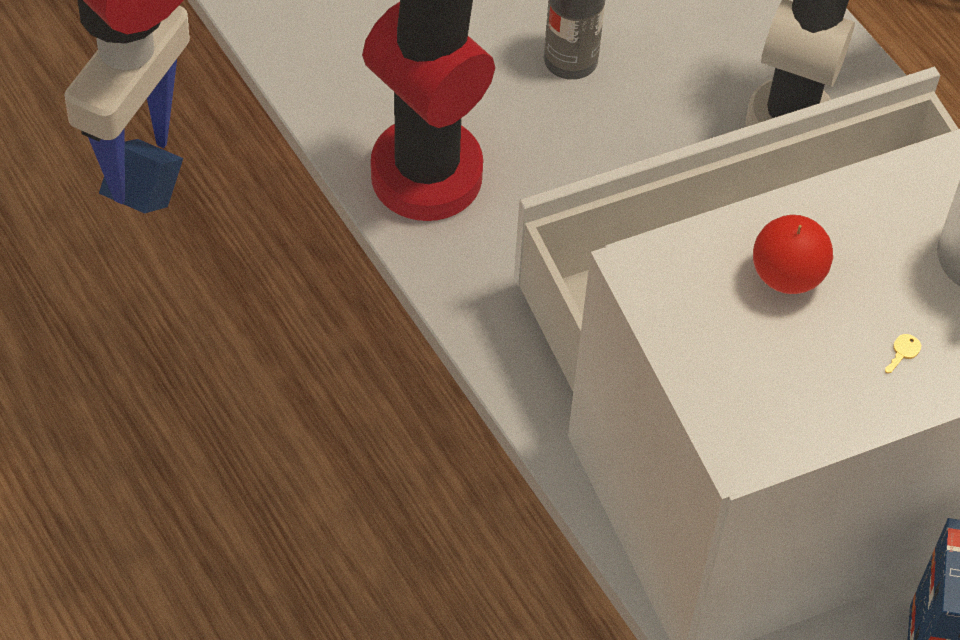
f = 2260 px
The distance between the lens and the block near (147, 176) is 1.97m.
The distance between the lens and the point at (761, 113) is 2.39m.
In this image, the depth of the key near (904, 350) is roughly 1.90m.
The camera is separated from the point at (925, 602) by 2.03m.
Looking through the camera, the point at (834, 544) is about 1.99m away.
Of the point at (27, 429) and the point at (458, 190), the one sitting further away is the point at (27, 429).
From the lens, the point at (401, 201) is about 2.32m away.
